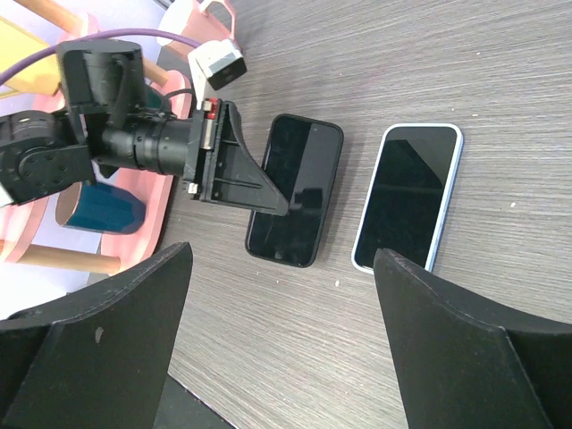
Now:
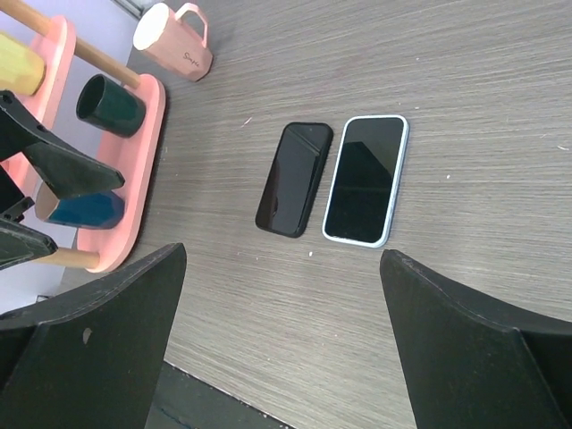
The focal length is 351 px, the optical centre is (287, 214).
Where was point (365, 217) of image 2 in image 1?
[404, 247]
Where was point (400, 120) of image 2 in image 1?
[453, 130]
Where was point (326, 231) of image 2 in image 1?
[356, 259]
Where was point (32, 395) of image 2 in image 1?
on the gripper
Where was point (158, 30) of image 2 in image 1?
[181, 24]
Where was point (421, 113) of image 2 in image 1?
[480, 121]
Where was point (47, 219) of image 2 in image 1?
[66, 224]
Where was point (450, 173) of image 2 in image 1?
[516, 201]
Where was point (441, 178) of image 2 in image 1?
[503, 205]
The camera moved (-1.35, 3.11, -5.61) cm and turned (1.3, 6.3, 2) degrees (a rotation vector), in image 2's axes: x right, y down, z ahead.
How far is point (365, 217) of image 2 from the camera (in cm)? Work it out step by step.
In image 1: (404, 247)
Lens distortion: small
Corrected for the turn = (404, 247) rotated by (-1.3, -6.3, -2) degrees = (364, 251)
Parallax in y = 251 - 217 = 34 px
Pixels from centre = 251 - 214 = 37 px
Depth = (focal length * move down - pixels from centre * move ahead) / parallax = (351 * 3.11 - 37 * (-5.61)) / 34 = (1091.61 - (-207.57)) / 34 = 1299.18 / 34 = 38.2 cm
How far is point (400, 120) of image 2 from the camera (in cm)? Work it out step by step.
In image 1: (453, 130)
Lens distortion: small
Corrected for the turn = (453, 130) rotated by (-1.3, -6.3, -2) degrees = (405, 137)
Parallax in y = 137 - 120 = 17 px
Pixels from centre = 137 - 214 = -77 px
Depth = (focal length * move down - pixels from centre * move ahead) / parallax = (351 * 3.11 - (-77) * (-5.61)) / 17 = (1091.61 - 431.97) / 17 = 659.64 / 17 = 38.8 cm
